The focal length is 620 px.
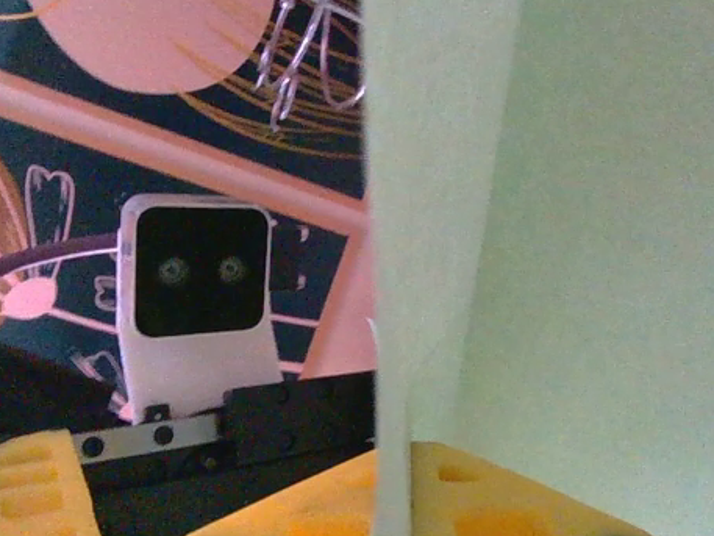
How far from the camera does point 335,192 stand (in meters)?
0.694

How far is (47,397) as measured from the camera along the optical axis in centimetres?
24.0

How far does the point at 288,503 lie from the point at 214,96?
63.7 centimetres

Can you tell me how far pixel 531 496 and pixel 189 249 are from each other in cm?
15.2

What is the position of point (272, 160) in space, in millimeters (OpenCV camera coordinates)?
(-91, -118, 677)

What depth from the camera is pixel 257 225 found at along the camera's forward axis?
207 millimetres

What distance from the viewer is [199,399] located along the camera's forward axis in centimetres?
20.4

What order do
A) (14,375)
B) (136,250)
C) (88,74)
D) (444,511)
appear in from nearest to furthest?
(444,511), (136,250), (14,375), (88,74)

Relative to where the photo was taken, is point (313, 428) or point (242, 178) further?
point (242, 178)

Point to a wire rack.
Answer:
(307,41)

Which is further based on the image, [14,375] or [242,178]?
[242,178]

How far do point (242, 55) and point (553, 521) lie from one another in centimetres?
65.6

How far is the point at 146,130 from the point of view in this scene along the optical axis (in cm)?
65.1

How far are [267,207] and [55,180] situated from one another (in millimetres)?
214

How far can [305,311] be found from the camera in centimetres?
70.8

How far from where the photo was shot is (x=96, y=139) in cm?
64.3

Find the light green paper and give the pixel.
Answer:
(646, 182)

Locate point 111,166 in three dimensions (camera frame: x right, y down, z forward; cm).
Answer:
(-25.3, -10.5, 65.0)

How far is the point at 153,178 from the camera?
66.0 cm
